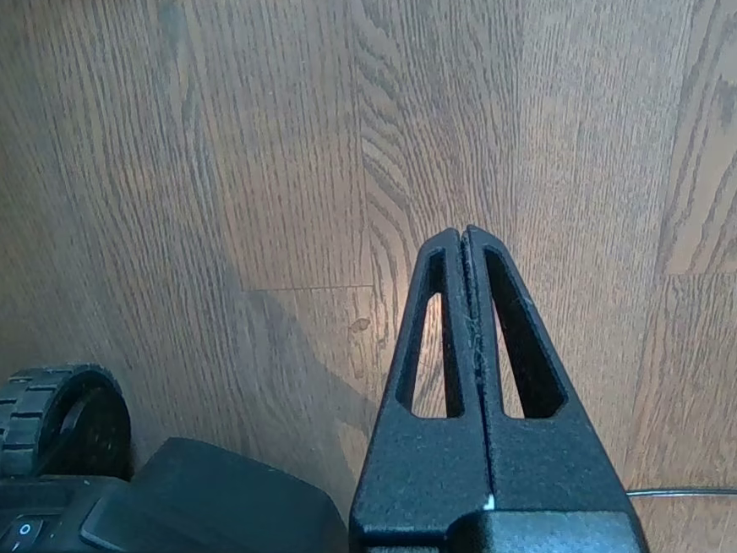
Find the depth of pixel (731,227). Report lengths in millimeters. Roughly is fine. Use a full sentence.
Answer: Measured from the camera, pixel (731,227) is 429 mm away.
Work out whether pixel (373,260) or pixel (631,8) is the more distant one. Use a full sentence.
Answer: Between pixel (373,260) and pixel (631,8), the object deeper in the scene is pixel (373,260).
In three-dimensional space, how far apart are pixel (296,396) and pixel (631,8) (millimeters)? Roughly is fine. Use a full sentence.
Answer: A string stretched from pixel (296,396) to pixel (631,8) would measure 439 mm.
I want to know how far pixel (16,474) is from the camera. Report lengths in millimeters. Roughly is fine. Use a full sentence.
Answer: The camera is separated from pixel (16,474) by 433 mm.
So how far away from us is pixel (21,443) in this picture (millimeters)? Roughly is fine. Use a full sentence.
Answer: The distance between the lens and pixel (21,443) is 438 mm.
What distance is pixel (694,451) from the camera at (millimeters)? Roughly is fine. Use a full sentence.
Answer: In camera coordinates, pixel (694,451) has a depth of 525 mm.
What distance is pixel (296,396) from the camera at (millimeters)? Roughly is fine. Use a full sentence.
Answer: Relative to the camera, pixel (296,396) sits at a depth of 543 mm.
